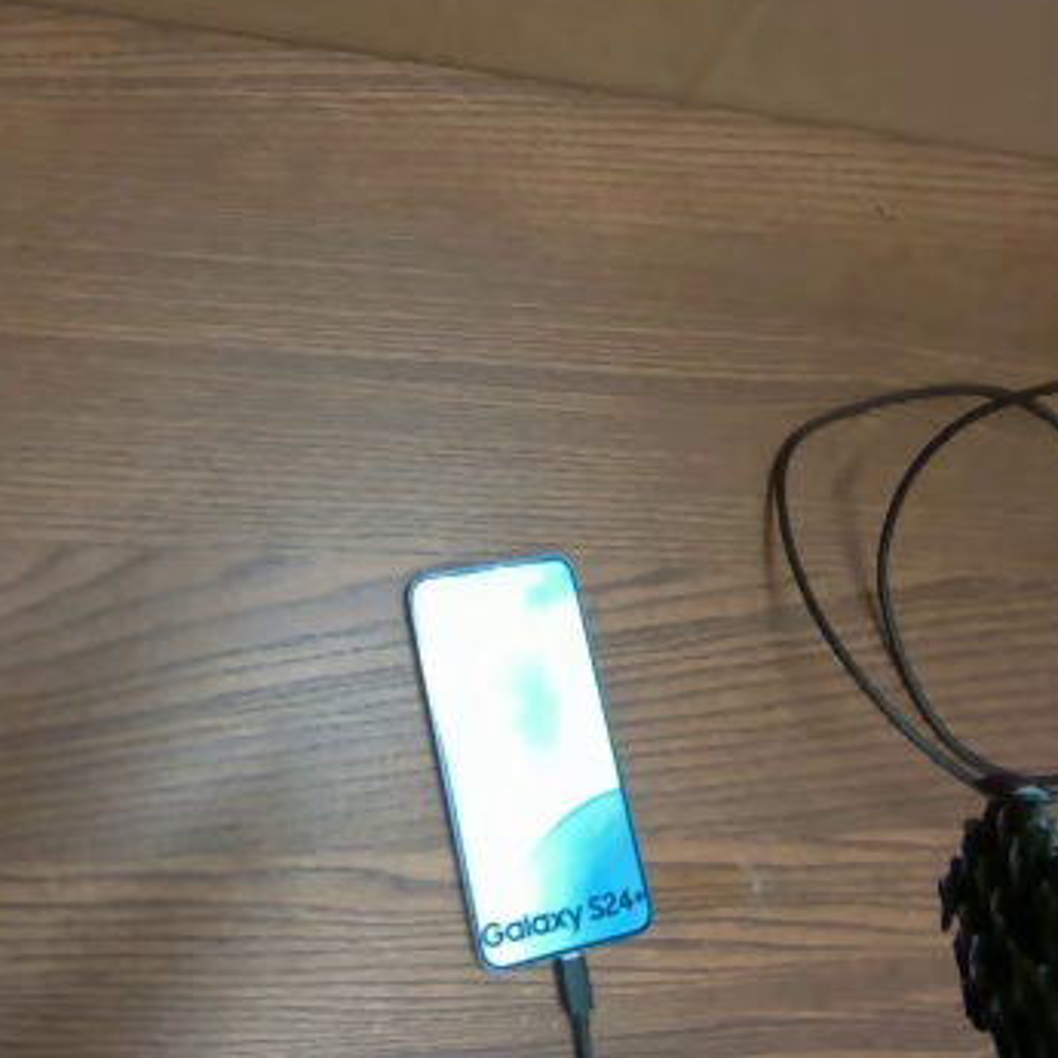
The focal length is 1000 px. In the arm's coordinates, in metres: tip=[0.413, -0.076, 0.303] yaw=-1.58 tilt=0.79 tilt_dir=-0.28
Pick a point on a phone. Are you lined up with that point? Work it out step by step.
Phone: pixel (541, 808)
Where the gripper would land, going straight down: (204, 822)
Error right in the image ≈ 0.133 m
Error up in the image ≈ 0.006 m
Image right, in the arm's axes = (cos(yaw), sin(yaw)) = (cos(-1.58), sin(-1.58)) = (-0.009, -1.000)
Image up, in the arm's axes = (-sin(yaw), cos(yaw)) = (1.000, -0.009)
Move = error right · image right + error up · image up = 0.133 · (-0.009, -1.000) + 0.006 · (1.000, -0.009) = (0.005, -0.133) m
Target = tip + move = (0.413, -0.076) + (0.005, -0.133) = (0.418, -0.209) m
Distance to move = √(0.005² + (-0.133)²) = 0.133 m
Lined up (within 0.02 m)? 0.133 ≥ 0.02, so no
